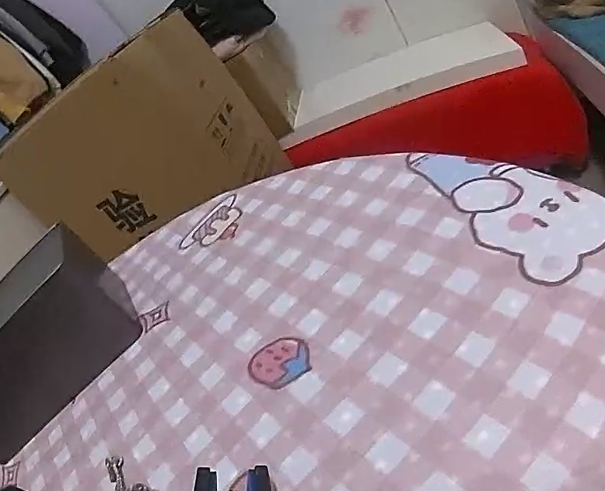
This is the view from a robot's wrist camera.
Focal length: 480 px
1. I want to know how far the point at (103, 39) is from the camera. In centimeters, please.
It's 132.4 cm away.
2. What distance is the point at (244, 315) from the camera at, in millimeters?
Roughly 239 mm from the viewpoint.
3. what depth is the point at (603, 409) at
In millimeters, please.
The depth is 122 mm.
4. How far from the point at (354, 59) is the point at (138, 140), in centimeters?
Close to 84.4 cm.
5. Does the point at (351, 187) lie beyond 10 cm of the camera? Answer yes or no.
yes
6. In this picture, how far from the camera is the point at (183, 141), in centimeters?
The camera is 83.6 cm from the point at (183, 141).
